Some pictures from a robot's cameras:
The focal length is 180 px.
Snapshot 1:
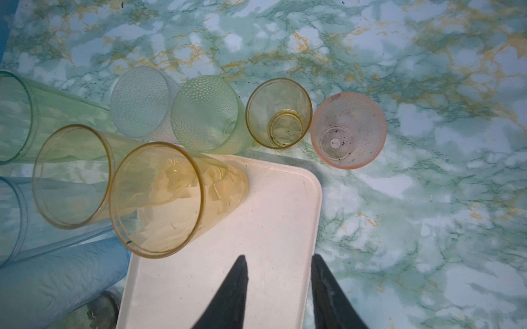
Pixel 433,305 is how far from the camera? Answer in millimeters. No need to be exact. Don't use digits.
Two hundred thirty millimetres

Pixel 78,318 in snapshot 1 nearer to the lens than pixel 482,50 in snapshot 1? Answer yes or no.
No

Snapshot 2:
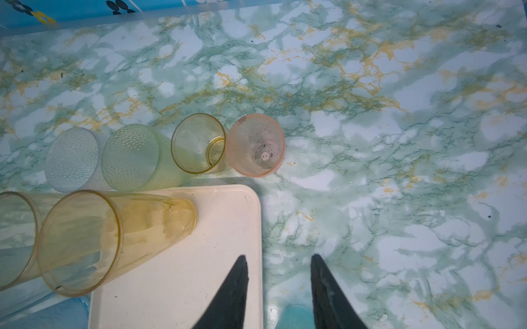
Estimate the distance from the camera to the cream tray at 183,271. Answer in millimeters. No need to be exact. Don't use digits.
Two hundred eighty-five millimetres

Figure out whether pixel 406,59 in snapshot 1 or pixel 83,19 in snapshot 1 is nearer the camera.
Pixel 406,59 in snapshot 1

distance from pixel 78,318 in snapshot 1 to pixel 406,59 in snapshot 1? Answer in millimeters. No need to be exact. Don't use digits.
Six hundred thirty millimetres

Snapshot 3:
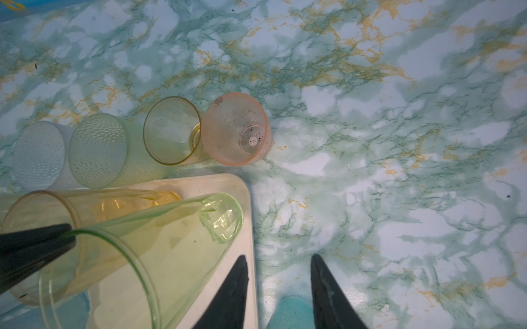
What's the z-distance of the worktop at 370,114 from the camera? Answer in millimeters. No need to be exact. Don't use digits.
Two hundred fifty-three millimetres

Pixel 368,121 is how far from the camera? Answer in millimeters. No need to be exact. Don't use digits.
Two hundred fifty-three millimetres

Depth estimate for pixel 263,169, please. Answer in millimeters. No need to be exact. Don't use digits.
Two hundred sixty-eight millimetres

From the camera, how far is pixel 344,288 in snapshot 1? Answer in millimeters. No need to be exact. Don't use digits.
Two hundred forty-seven millimetres

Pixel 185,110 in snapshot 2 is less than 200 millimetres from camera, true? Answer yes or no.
No

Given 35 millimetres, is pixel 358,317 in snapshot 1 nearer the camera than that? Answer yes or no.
No

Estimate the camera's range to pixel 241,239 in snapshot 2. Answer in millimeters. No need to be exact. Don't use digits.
Two hundred eighty-three millimetres

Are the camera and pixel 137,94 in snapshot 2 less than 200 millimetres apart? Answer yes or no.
No

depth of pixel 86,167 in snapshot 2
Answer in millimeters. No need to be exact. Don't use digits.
Two hundred twenty-two millimetres

